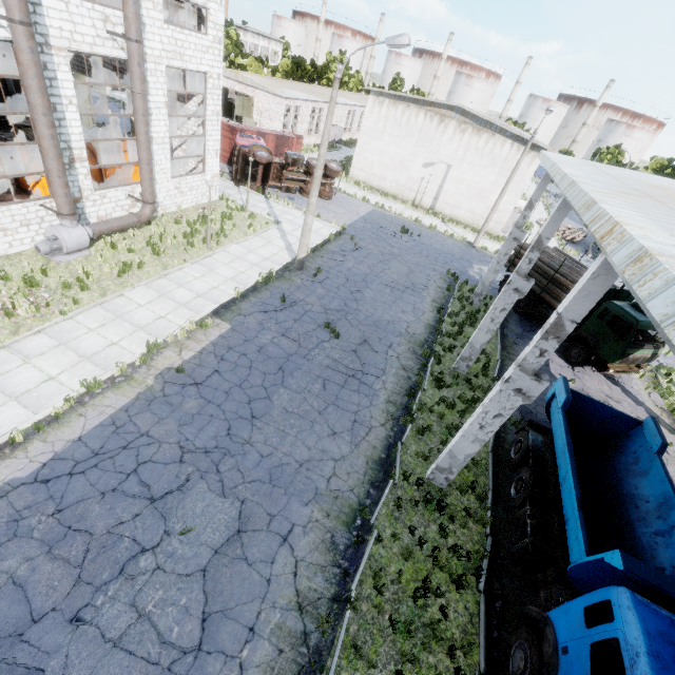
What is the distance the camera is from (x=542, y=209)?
51.9 m

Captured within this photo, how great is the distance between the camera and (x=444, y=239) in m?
28.6

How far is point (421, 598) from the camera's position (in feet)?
25.6

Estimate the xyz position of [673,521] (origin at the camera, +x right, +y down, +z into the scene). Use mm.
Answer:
(8017, 4392, 8055)

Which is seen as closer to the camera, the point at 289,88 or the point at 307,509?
the point at 307,509

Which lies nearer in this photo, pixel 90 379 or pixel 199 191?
pixel 90 379

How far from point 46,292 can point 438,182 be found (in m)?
31.7

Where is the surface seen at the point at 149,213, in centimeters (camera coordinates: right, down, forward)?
(-950, -625, 1703)

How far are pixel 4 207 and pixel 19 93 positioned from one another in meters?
20.9

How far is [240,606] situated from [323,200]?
27.4 m

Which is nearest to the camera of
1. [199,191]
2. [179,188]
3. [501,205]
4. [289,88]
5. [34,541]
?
[34,541]

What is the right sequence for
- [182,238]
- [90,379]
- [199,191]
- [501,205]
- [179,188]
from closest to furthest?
[90,379] → [182,238] → [179,188] → [199,191] → [501,205]

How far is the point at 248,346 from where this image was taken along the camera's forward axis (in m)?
12.9

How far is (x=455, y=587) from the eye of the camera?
27.1ft

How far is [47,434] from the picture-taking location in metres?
8.62

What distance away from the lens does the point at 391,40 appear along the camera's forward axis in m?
11.9

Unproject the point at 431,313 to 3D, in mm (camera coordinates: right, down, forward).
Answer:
(5135, -1291, 18359)

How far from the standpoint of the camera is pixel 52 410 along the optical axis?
8898 mm

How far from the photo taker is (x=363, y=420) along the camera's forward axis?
11.5 metres

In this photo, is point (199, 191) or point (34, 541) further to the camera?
point (199, 191)

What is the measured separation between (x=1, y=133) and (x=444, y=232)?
3206 centimetres

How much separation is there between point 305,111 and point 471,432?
44.1m

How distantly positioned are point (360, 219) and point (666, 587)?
25.7 metres
